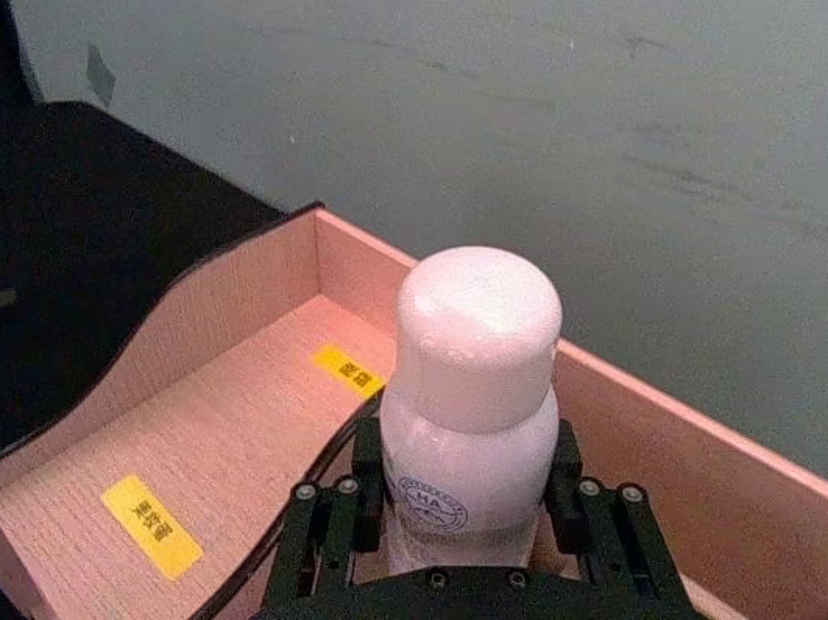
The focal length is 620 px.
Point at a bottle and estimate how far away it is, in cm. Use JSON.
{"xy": [468, 405], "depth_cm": 11.7}
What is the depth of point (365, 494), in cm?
13.9
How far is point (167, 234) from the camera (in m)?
0.526
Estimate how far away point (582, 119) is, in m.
0.332
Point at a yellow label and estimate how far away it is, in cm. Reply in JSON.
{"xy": [164, 541], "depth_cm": 22.4}
